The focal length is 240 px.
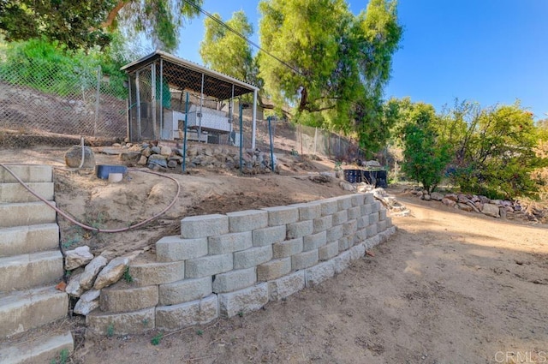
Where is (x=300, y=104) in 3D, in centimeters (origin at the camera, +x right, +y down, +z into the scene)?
(147, -426, 1330)

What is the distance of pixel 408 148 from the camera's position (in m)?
9.07

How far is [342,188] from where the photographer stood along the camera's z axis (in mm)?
6262

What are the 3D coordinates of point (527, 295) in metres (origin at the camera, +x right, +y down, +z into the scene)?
(2.78, 1.25, 2.67)

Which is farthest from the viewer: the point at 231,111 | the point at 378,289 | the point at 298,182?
the point at 231,111

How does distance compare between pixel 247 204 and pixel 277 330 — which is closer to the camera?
pixel 277 330

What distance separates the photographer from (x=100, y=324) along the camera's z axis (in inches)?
68.3

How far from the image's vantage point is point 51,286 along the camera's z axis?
1.82m

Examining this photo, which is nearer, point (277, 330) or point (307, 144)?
point (277, 330)

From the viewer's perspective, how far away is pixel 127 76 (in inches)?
311

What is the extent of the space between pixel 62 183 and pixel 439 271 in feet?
15.6

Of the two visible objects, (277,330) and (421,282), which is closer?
(277,330)

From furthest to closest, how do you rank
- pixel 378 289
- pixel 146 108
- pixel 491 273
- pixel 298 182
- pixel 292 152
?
pixel 292 152
pixel 146 108
pixel 298 182
pixel 491 273
pixel 378 289

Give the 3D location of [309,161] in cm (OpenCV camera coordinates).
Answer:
(168, -97, 1148)

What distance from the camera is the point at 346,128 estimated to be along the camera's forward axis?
14.1m

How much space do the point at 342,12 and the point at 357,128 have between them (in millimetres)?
6086

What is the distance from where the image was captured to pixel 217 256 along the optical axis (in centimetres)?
212

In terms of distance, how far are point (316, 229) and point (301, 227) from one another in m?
0.27

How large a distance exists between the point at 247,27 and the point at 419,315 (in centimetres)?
1838

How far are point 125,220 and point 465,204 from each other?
9.36 metres

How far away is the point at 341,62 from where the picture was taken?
12.7 meters

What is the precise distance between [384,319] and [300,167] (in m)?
7.20

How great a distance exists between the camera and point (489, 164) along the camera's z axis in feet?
27.7
